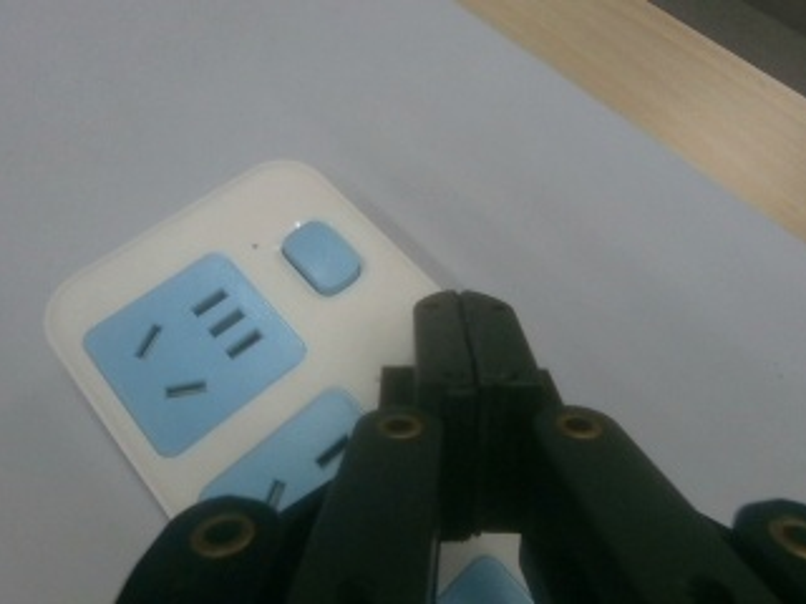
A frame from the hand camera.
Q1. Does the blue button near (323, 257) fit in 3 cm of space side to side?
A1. yes

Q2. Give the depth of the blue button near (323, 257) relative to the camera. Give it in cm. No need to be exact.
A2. 12 cm

